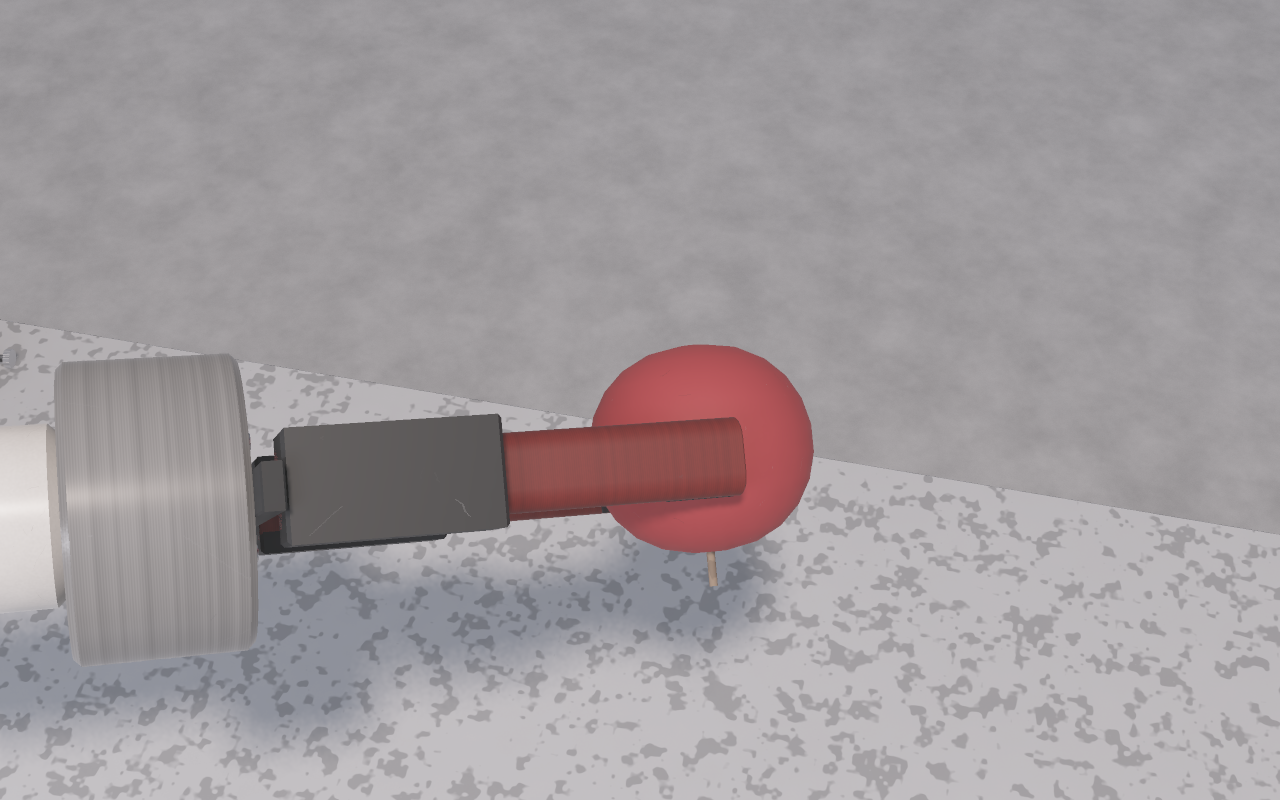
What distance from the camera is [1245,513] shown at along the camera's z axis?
1.616m

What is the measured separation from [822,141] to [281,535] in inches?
63.20

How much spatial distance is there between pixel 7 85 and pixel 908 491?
62.02 inches

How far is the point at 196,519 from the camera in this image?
43.4 centimetres

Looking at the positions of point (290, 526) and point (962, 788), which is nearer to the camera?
point (290, 526)

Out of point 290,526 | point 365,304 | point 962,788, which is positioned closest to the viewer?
point 290,526

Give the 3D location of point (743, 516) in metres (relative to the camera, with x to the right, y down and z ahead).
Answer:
(0.029, 0.033, 0.491)

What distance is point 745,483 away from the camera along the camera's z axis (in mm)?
470

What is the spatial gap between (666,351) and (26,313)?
145.0 centimetres

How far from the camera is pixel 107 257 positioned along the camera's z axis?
185.8 cm

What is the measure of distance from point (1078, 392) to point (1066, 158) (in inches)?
14.21

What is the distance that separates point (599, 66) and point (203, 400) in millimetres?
1681

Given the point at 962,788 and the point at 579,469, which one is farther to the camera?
the point at 962,788

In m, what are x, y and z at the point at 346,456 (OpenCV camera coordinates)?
(-0.073, 0.014, 0.429)

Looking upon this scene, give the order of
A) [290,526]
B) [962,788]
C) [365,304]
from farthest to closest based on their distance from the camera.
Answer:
[365,304], [962,788], [290,526]

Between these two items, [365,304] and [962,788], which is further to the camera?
[365,304]

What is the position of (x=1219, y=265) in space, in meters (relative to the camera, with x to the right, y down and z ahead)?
(0.616, -0.143, 1.840)

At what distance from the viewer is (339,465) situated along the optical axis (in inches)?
16.84

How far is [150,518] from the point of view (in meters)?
0.430

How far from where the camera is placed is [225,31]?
6.983ft

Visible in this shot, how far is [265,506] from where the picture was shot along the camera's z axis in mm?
415

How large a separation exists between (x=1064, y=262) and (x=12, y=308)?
1.110 meters

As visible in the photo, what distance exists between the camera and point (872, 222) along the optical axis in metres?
1.888
